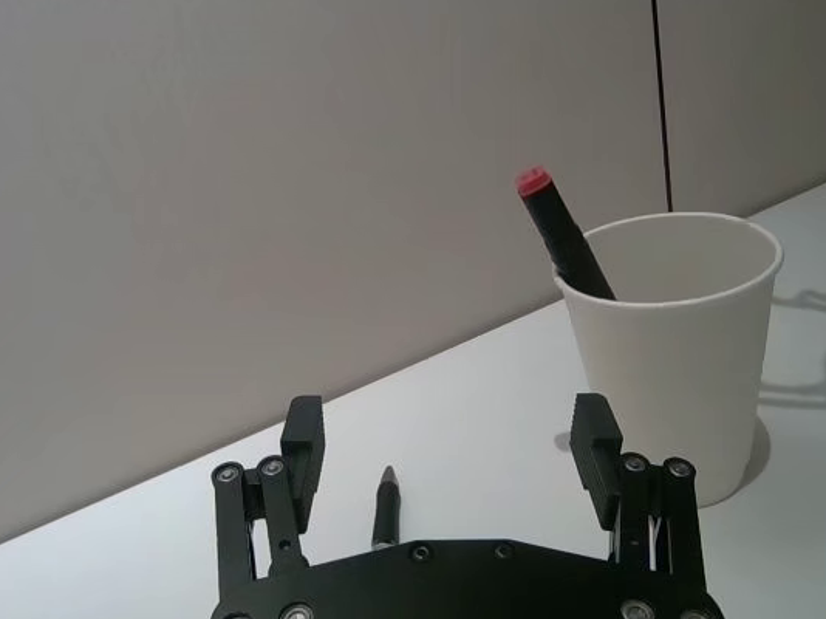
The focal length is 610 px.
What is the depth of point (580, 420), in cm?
17.0
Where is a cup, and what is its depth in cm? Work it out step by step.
Location: (673, 352)
Opposite edges: (576, 338), (762, 368)
Size in pixels = sqrt((762 - 576)**2 + (368 - 338)**2) = 188 px
True size ~ 7.3 cm
Distance from the camera = focal length * true size / size in pixels = 610 * 7.3 / 188 = 23.7 cm
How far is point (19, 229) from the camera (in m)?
0.322
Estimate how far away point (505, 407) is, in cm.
37.0
